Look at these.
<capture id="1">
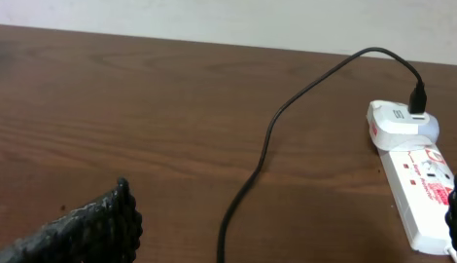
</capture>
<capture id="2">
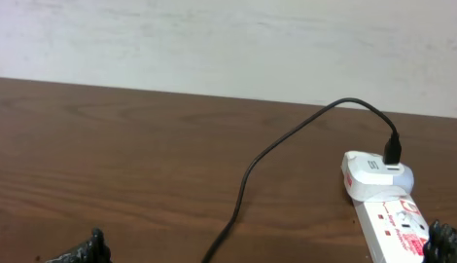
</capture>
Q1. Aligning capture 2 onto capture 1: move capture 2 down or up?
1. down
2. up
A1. 2

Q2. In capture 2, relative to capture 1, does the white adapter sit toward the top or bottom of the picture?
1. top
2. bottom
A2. 2

